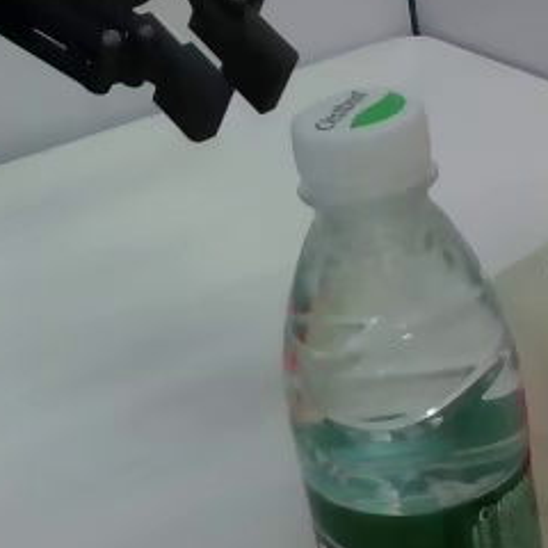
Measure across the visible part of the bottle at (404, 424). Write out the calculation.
Real span ≈ 5.8 cm
Endpoints: (298, 446), (524, 401)
Span in the image = √((524 - 298)² + (446 - 401)²) = 230 px
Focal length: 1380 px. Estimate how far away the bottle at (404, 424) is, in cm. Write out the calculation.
Distance from the camera = focal length · real span / span in the image = 1380 · 5.8 / 230 = 34.8 cm
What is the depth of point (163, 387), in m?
0.590
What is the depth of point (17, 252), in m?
0.759
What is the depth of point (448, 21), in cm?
90.2
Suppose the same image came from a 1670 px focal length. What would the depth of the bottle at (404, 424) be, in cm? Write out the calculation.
Distance from the camera = focal length · real span / span in the image = 1670 · 5.8 / 230 = 42.1 cm
